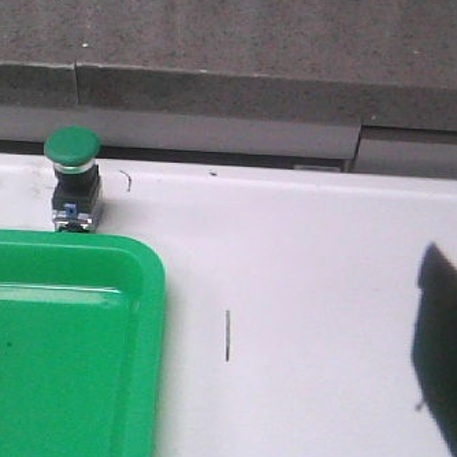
How far to go forward till I'm level with the green button @ <73, 144>? Measure in inches. approximately 13.2 inches
How far must the arm move sideways so the gripper is aligned with the green button @ <73, 144>? Measure in inches. left by 3.1 inches
